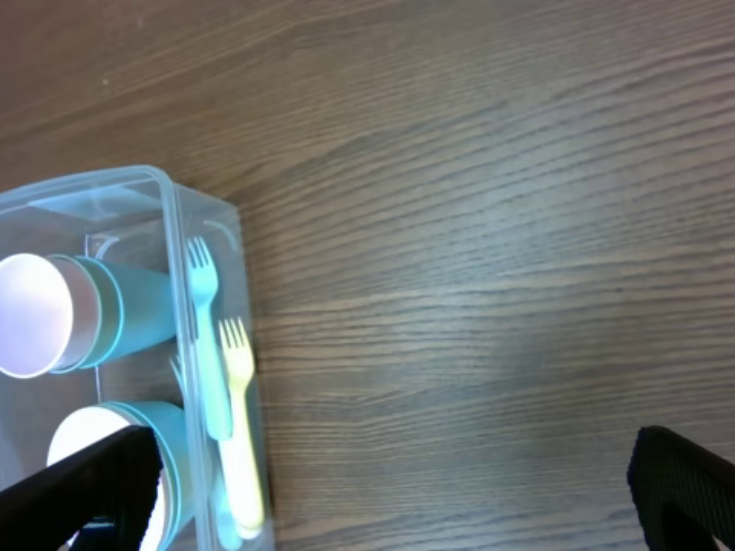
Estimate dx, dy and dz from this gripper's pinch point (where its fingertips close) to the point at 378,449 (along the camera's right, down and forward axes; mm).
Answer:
(5, 94, 272)

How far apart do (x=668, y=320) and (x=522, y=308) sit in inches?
3.56

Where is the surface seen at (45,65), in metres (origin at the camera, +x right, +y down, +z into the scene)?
(-0.303, -0.198, 0.475)

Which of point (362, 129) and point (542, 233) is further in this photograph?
point (362, 129)

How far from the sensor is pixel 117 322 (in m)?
0.33

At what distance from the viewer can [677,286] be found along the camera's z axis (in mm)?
306

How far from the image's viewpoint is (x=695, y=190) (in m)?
0.30

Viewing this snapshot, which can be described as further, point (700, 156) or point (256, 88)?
point (256, 88)

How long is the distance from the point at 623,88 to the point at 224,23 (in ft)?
1.03

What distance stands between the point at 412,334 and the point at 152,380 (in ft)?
0.76

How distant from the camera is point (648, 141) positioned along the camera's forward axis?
0.31 metres

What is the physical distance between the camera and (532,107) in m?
0.34

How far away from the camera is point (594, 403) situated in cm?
32.1

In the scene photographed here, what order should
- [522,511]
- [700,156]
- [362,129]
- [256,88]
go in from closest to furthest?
[700,156] → [522,511] → [362,129] → [256,88]

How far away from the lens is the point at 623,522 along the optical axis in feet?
1.03

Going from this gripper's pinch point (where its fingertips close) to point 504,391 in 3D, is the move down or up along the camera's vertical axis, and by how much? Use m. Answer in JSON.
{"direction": "down", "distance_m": 0.045}

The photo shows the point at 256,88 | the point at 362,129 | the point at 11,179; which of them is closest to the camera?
the point at 362,129

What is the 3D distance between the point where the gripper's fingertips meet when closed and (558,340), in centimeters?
26.5

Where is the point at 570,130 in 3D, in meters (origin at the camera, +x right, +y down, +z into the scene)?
(0.137, -0.098, 0.328)

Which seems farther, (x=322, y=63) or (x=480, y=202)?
(x=322, y=63)

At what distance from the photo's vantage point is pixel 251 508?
0.38 meters

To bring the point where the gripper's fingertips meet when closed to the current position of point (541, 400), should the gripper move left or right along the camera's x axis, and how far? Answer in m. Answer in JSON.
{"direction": "right", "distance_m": 0.114}

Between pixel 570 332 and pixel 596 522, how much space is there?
0.13 meters

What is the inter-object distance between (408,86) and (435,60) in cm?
2.7

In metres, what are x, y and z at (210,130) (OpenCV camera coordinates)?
(-0.130, -0.120, 0.417)

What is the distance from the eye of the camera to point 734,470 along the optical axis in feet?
0.23

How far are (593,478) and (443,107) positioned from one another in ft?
0.90
